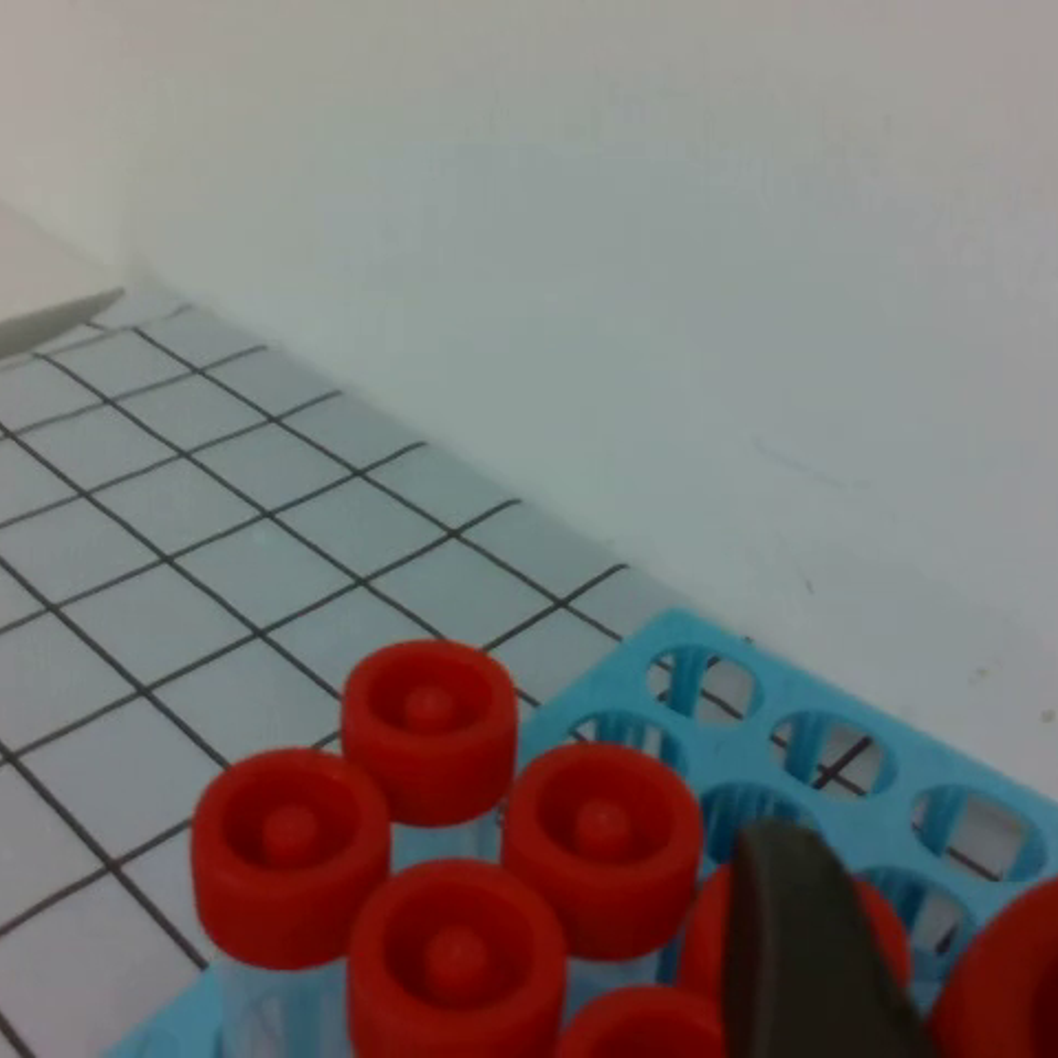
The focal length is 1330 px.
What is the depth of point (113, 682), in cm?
36.6
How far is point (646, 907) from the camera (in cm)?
18.5
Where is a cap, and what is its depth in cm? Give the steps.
Pixel: (289, 849)
Edges: (290, 750), (290, 968)
Span in the image = 968 − 750 = 218 px
Actual span ≈ 3.1 cm
Distance from the camera = focal length × actual span / span in the image = 1330 × 3.1 / 218 = 18.9 cm
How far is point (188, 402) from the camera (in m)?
0.488
